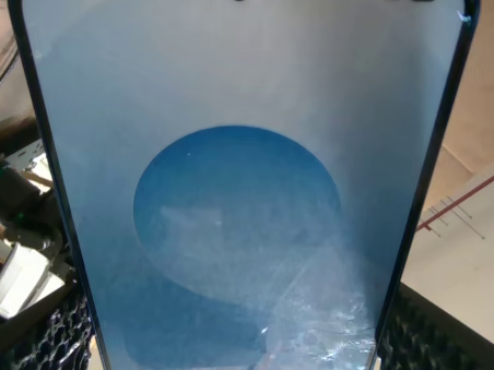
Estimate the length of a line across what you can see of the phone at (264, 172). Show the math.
Real span ≈ 7.6 cm
Edge pixels: (53, 172), (431, 172)
Span in the image = 431 − 53 = 378 px
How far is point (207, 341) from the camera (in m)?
0.091
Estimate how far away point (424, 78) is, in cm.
6.1
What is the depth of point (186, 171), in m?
0.071
